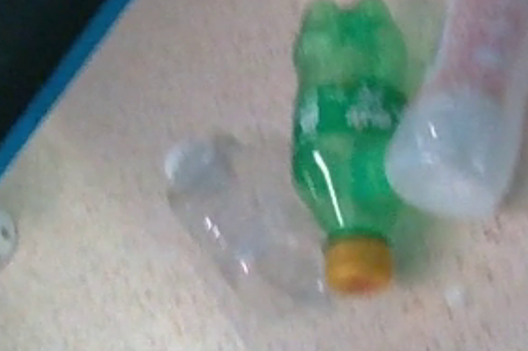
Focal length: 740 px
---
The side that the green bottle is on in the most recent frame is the right.
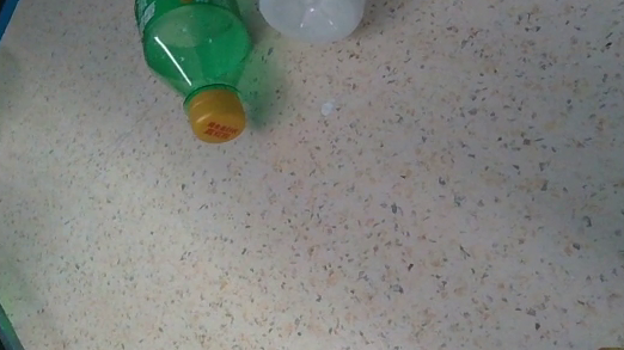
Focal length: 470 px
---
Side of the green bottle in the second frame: left.
